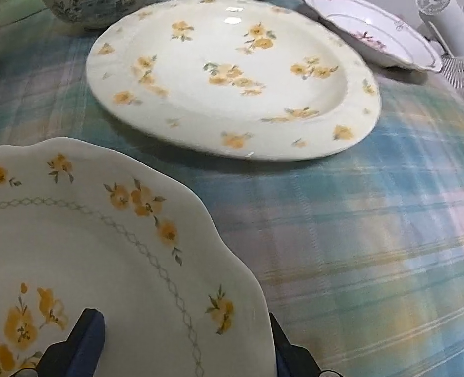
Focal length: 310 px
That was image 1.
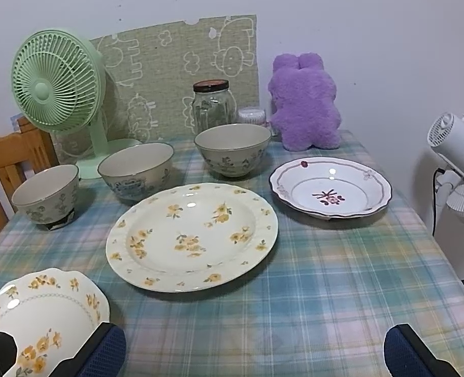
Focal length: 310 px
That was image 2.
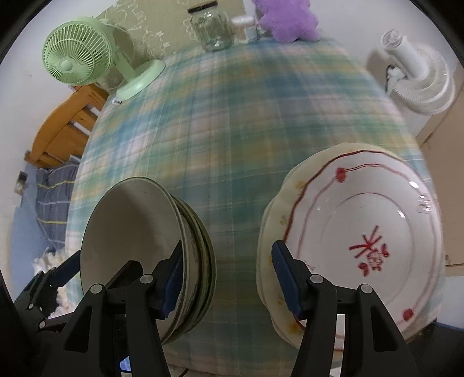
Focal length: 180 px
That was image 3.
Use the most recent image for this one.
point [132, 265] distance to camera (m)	0.116
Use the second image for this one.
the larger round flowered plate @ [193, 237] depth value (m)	0.389
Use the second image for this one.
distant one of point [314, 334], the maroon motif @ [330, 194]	maroon motif @ [330, 194]
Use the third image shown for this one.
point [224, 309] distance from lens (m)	0.164
